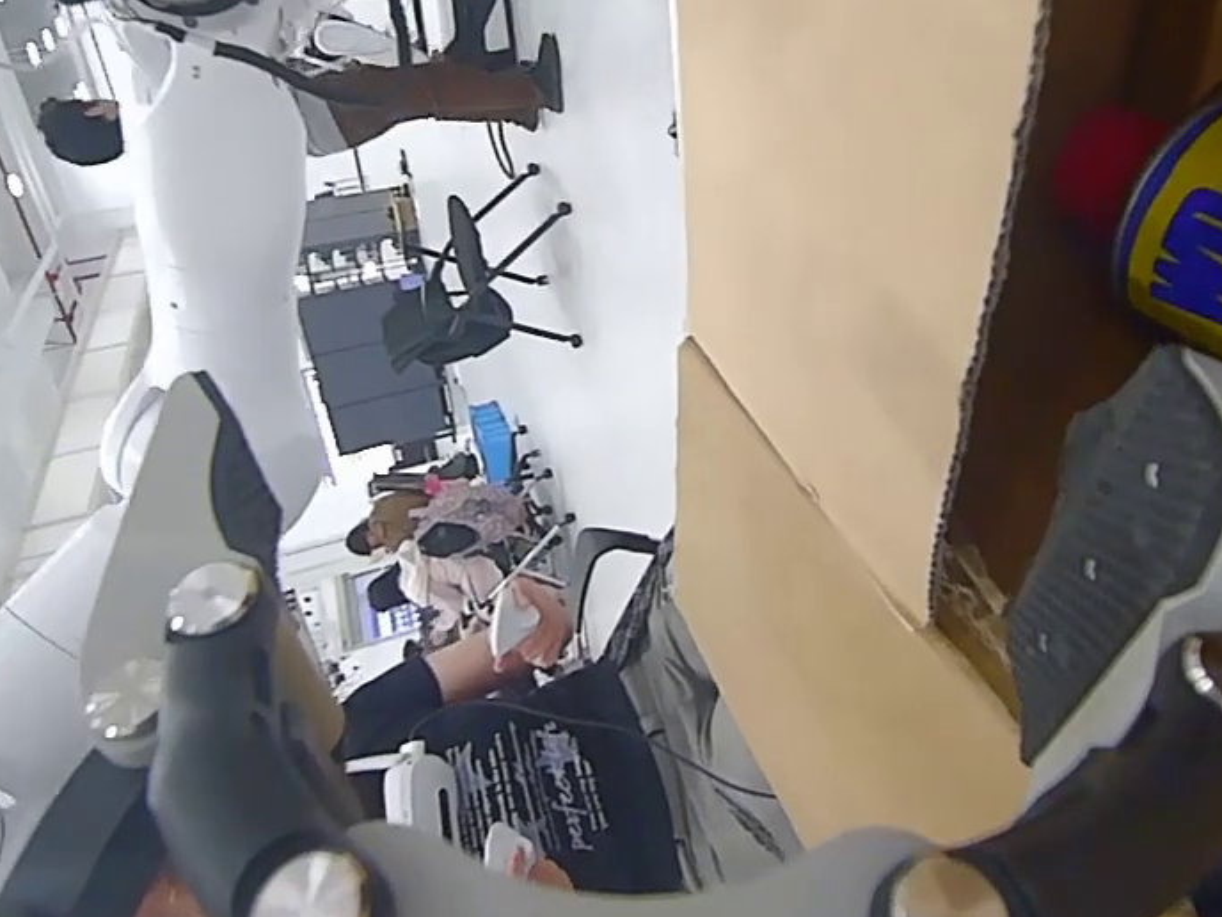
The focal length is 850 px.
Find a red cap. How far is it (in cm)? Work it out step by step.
Pixel: (1112, 143)
Opposite edges: (1072, 219), (1130, 111)
Span in the image = √((1130 − 1072)² + (219 − 111)²) = 123 px
True span ≈ 3.1 cm
Distance = focal length × true span ÷ span in the image = 850 × 3.1 ÷ 123 = 21.4 cm
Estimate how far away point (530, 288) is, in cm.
380.2
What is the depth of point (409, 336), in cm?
352.7
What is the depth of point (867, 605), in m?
0.180
